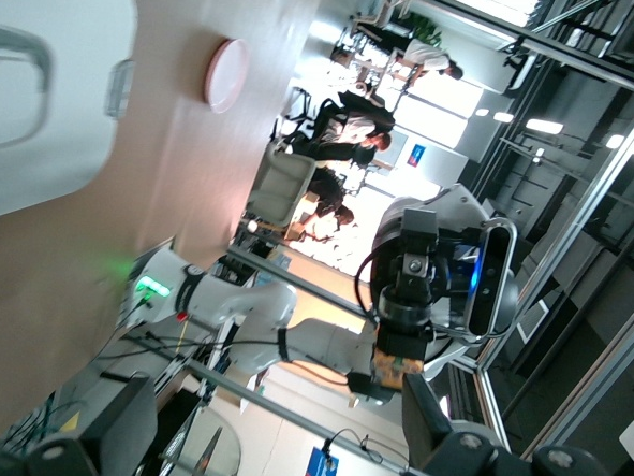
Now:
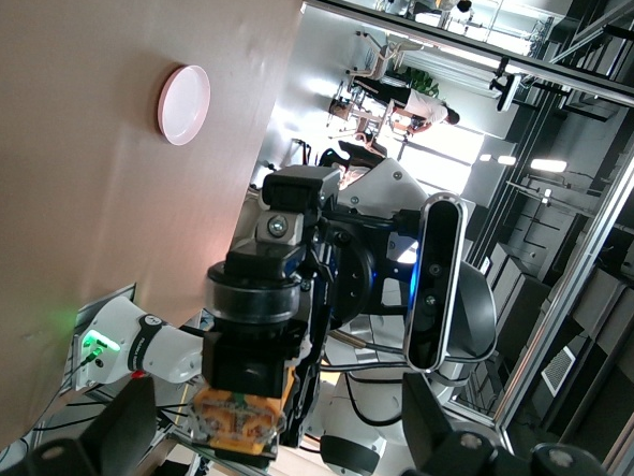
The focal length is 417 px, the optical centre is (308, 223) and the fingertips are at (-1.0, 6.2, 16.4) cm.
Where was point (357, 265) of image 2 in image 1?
[440, 270]
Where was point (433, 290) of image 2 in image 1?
[488, 285]
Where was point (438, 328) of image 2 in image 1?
[489, 311]
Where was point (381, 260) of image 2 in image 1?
[450, 261]
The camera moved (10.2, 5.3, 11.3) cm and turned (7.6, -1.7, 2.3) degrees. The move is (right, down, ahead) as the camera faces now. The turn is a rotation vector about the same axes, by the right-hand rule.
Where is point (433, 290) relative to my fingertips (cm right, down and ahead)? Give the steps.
In image 1: (488, 285)
Lens distortion: small
Without the rotation = (488, 285) rotated by (-7.6, 1.7, -2.3) degrees = (512, 336)
Shift in x = 512 - 433 = 79 px
Pixels from centre = 512 - 308 = 204 px
Depth = (focal length * move right - pixels from centre * move ahead) / shift = (417 * 10.2 - 204 * 11.3) / 79 = (4253.4 - 2305.2) / 79 = 1948.2 / 79 = 24.7 cm
Right of the camera = (x - centre x) * depth / focal length = (433 - 308) * 24.7 / 417 = 7.4 cm
Down from the camera = (y - centre y) * depth / focal length = (290 - 223) * 24.7 / 417 = 4.0 cm
From the fingertips = (right, down, depth) - fingertips = (7.4, 4.0, 24.7) - (-1.0, 6.2, 16.4) = (8.4, -2.2, 8.3) cm
If I closed now, would that point be between the fingertips? no
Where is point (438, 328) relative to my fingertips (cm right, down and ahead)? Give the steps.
In image 1: (489, 311)
Lens distortion: small
Without the rotation = (489, 311) rotated by (-7.6, 1.7, -2.3) degrees = (516, 364)
Shift in x = 516 - 438 = 78 px
Pixels from centre = 516 - 308 = 208 px
Depth = (focal length * move right - pixels from centre * move ahead) / shift = (417 * 10.2 - 208 * 11.3) / 78 = (4253.4 - 2350.4) / 78 = 1903 / 78 = 24.4 cm
Right of the camera = (x - centre x) * depth / focal length = (438 - 308) * 24.4 / 417 = 7.6 cm
Down from the camera = (y - centre y) * depth / focal length = (328 - 223) * 24.4 / 417 = 6.1 cm
From the fingertips = (right, down, depth) - fingertips = (7.6, 6.1, 24.4) - (-1.0, 6.2, 16.4) = (8.6, -0.1, 8.0) cm
If I closed now, would that point be between the fingertips? no
